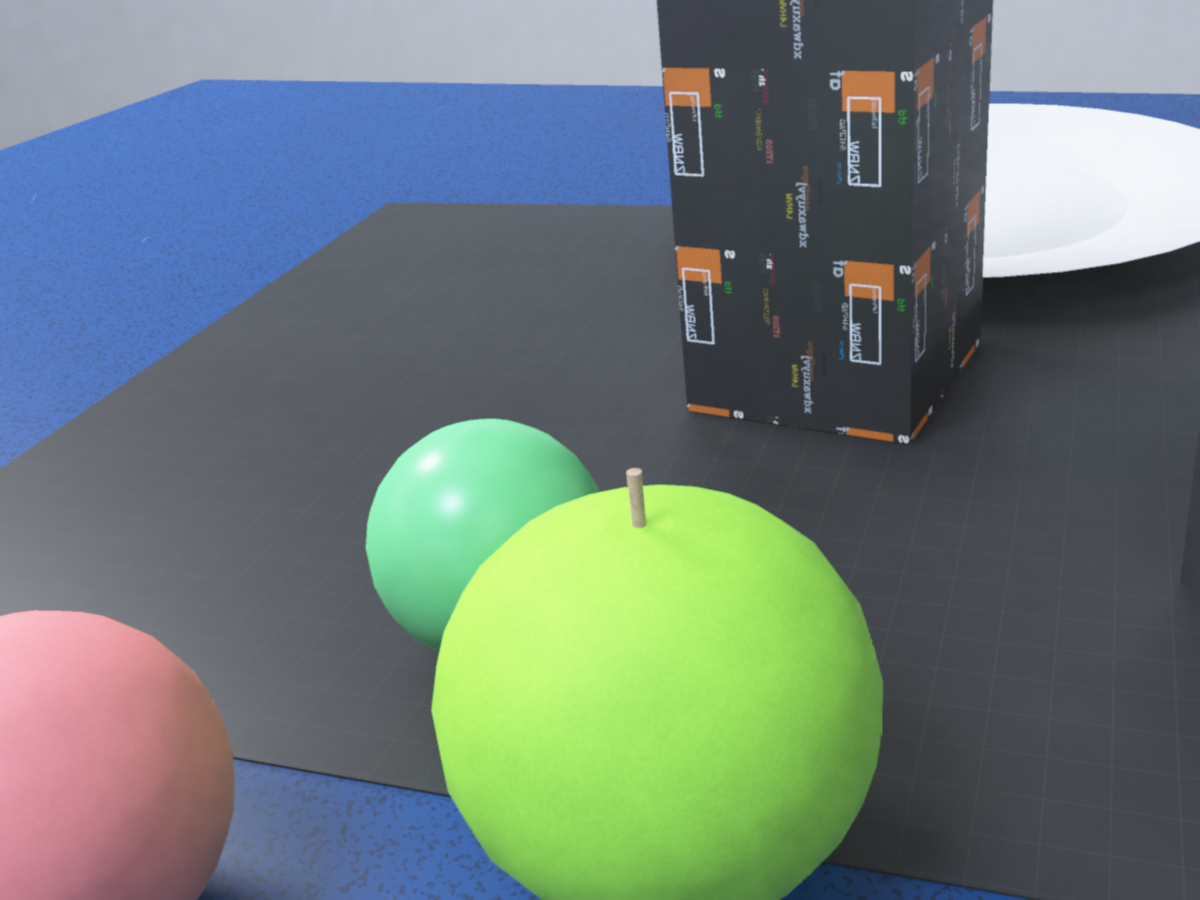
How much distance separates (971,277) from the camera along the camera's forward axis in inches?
16.75

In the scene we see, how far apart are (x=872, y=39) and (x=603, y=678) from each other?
0.687ft

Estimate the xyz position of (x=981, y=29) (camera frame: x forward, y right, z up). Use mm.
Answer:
(391, 112, 124)

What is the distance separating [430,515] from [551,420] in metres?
0.147

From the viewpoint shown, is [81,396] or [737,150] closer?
[737,150]

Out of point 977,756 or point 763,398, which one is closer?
point 977,756

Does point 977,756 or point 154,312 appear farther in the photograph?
point 154,312

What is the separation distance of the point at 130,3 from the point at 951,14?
4.140m

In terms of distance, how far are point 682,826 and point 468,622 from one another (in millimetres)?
50

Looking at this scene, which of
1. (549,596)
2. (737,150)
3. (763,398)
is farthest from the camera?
(763,398)

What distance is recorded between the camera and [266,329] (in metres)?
0.528

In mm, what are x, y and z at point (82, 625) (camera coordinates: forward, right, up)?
(235, -91, -31)

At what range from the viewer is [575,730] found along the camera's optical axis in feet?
0.669

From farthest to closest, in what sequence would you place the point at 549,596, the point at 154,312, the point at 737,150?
the point at 154,312 → the point at 737,150 → the point at 549,596

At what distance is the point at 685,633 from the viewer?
20.6 centimetres

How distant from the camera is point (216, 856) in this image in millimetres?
239

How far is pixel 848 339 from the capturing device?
38.6 centimetres

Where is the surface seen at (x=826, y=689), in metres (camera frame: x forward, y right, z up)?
(0.211, 0.036, -0.038)

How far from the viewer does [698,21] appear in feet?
1.193

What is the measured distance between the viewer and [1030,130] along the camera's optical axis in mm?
629

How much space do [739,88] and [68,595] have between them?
0.231m

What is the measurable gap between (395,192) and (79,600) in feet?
1.211

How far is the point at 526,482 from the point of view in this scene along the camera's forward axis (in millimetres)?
290
